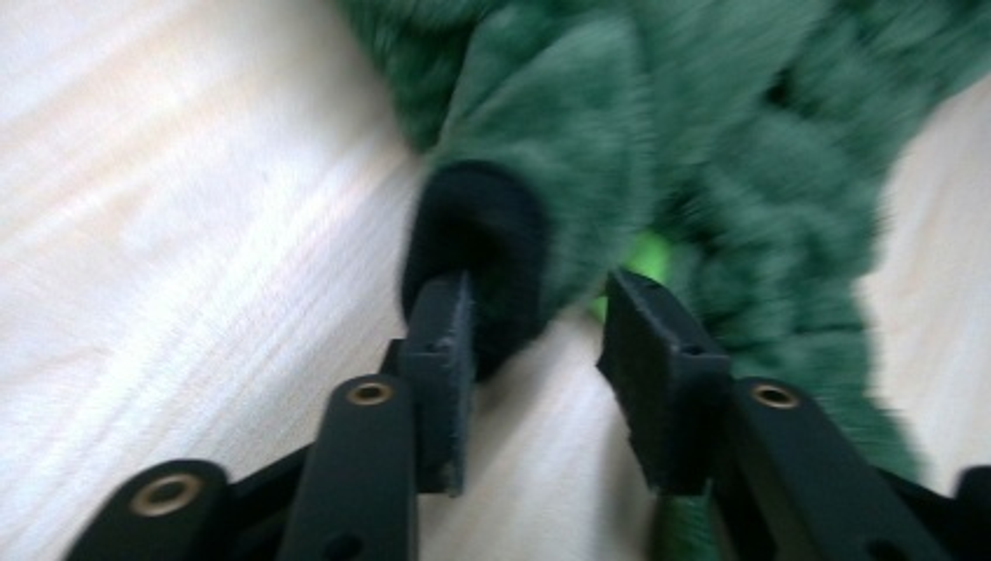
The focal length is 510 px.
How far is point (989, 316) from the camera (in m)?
0.166
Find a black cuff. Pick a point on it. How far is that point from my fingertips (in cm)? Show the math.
Where the fingertips would meet: at (538, 314), depth ≈ 11.4 cm
Black cuff: at (480, 234), depth ≈ 8.6 cm
Ahead = object depth - fingertip depth = 8.6 - 11.4 = -2.8 cm
Right of the fingertips ≈ -1.2 cm
Down from the fingertips ≈ -1.5 cm
Total distance = √(ahead² + right² + down²) = √((-2.8)² + (-1.2)² + (-1.5)²) = 3.4 cm
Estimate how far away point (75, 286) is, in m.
0.111
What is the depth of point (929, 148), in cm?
18.3
